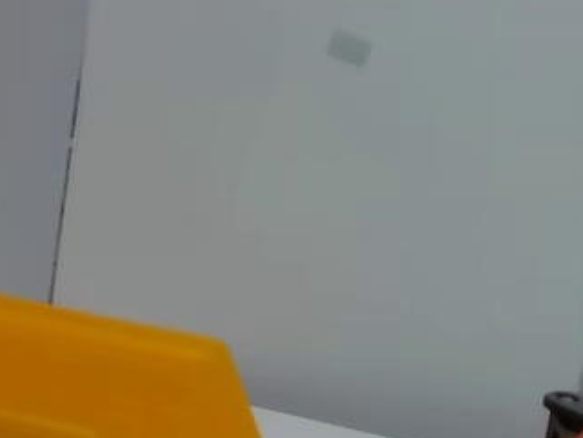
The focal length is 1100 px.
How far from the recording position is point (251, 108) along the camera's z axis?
828 mm

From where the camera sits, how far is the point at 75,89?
82.7 centimetres

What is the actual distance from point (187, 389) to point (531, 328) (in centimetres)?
42.0

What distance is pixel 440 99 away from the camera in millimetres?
819

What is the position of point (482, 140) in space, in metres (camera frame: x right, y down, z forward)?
(0.141, -0.058, 0.820)

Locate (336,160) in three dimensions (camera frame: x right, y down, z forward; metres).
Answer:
(0.034, -0.044, 0.829)

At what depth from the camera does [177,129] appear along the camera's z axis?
0.833 m

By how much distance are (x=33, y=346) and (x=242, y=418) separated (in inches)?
3.90

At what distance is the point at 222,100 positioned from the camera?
2.720 feet

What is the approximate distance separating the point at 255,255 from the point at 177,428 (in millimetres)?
367

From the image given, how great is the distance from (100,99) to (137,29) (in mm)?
59

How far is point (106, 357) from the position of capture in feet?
1.585

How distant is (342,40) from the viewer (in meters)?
0.818

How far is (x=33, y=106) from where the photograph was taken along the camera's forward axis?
30.29 inches

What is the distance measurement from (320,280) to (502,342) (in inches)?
5.61

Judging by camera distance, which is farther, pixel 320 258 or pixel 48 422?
pixel 320 258

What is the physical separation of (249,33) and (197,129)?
0.271 ft

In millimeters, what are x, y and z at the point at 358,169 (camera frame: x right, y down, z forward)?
(50, -37, 828)

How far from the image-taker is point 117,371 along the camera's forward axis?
1.582 feet

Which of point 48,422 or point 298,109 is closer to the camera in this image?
point 48,422
